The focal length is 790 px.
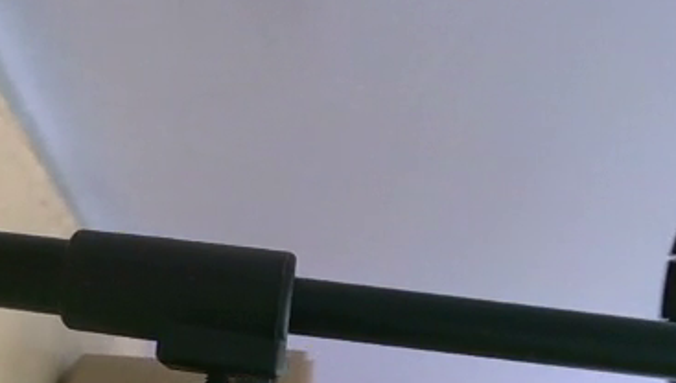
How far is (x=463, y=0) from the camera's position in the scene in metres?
0.36

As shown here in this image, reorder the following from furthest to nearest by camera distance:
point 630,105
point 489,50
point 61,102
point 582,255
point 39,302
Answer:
point 582,255
point 61,102
point 630,105
point 489,50
point 39,302

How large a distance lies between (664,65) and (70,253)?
13.20 inches

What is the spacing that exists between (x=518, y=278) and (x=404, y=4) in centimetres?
35.8

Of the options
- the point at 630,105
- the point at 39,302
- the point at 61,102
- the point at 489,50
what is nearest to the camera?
the point at 39,302

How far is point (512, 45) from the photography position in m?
0.39

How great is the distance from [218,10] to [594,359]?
11.07 inches

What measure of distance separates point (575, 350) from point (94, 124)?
15.76 inches

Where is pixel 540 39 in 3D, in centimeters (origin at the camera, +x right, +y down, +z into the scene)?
(9.1, -6.8, 38.3)

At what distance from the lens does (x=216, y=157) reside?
0.51 meters

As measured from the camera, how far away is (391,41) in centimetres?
39.1

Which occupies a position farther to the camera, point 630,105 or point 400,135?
point 400,135

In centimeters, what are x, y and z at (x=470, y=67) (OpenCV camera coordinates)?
(6.3, -5.9, 40.5)

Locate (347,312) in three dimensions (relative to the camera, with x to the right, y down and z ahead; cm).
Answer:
(0.1, 2.1, 13.7)

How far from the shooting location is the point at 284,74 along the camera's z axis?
0.42m

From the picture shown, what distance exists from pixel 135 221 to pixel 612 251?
1.200ft

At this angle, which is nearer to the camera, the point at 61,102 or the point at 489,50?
the point at 489,50

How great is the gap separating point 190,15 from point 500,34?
0.14 metres

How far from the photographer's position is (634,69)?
15.75 inches

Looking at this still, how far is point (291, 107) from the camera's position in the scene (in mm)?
452

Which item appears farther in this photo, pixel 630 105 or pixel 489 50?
pixel 630 105

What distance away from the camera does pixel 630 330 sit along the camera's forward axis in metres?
0.14

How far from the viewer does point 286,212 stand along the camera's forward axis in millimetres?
581
